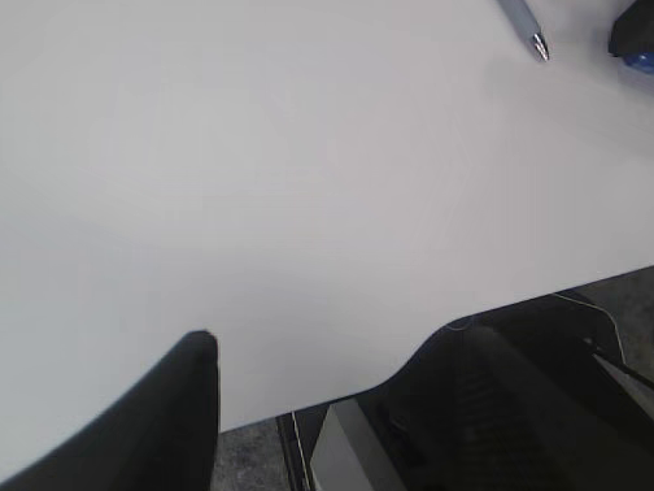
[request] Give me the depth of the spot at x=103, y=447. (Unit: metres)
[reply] around 0.081 metres
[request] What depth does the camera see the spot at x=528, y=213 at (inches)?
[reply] around 14.5 inches
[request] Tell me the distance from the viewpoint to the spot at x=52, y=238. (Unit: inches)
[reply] around 13.2 inches
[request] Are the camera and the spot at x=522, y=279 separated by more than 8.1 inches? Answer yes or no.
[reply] yes
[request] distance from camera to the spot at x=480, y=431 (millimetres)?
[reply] around 107 millimetres
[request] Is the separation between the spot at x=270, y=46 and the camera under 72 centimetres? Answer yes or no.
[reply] yes
